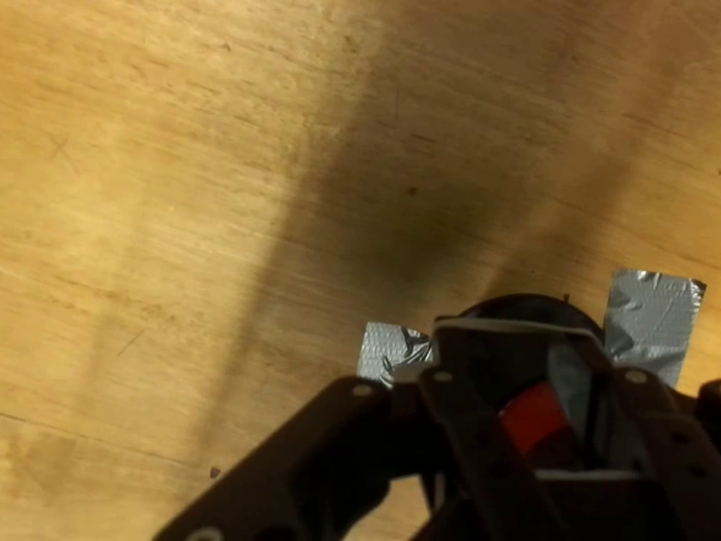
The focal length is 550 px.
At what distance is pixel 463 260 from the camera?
10.24 inches

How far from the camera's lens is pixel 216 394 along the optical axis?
0.27 m

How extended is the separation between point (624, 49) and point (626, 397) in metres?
0.19

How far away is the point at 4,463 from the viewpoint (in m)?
0.28

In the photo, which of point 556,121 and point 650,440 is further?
point 556,121

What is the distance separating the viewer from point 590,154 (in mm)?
251

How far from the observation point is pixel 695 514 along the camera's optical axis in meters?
0.07

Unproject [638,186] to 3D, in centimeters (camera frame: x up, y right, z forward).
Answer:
(4.0, 13.3, 25.4)

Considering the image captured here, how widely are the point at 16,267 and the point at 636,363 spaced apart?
0.973 ft

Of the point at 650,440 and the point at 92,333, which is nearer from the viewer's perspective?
the point at 650,440

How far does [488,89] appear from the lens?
24.4 cm

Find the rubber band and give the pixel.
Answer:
[505,324]

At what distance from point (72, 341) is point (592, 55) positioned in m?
0.27

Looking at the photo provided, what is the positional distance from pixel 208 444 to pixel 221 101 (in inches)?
6.38

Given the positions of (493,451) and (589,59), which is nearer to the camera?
(493,451)

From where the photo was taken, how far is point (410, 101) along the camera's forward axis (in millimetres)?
245

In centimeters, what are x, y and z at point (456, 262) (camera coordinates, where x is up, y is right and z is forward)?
(0.4, 4.6, 26.0)

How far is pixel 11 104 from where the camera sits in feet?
0.80
